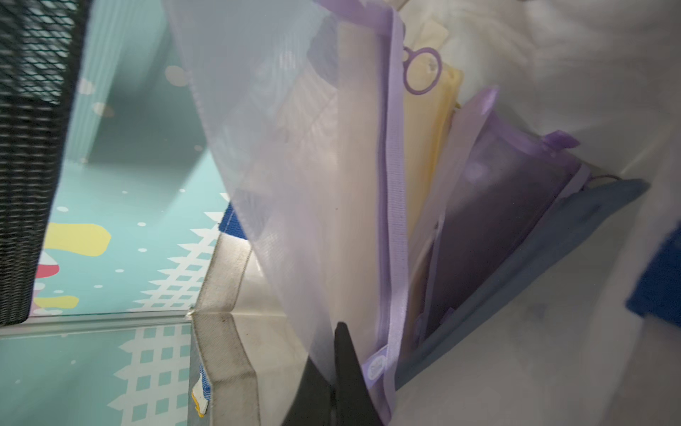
I want the one farther from the camera, the bag @ x=552, y=55 or pixel x=171, y=294.
A) the bag @ x=552, y=55 B) pixel x=171, y=294
B

Which has the larger distance to the camera, pixel x=236, y=397 or pixel x=529, y=15?
A) pixel x=529, y=15 B) pixel x=236, y=397
B

ok so pixel x=118, y=342 and pixel x=54, y=369, which one is further away from the camera in this shot
A) pixel x=118, y=342 B) pixel x=54, y=369
A

Which of pixel x=92, y=407 and pixel x=521, y=160 is at the front, depth-wise?
A) pixel x=92, y=407 B) pixel x=521, y=160
B

